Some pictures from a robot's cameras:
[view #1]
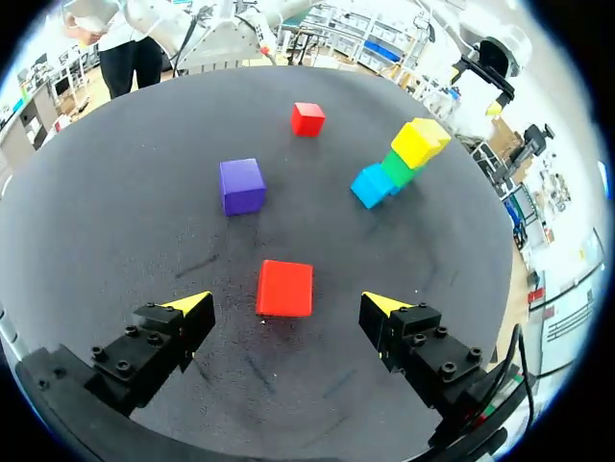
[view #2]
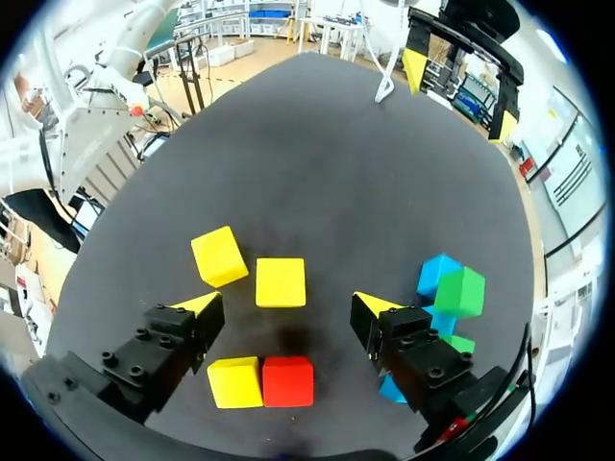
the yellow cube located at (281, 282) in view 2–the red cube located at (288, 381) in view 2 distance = 0.062 m
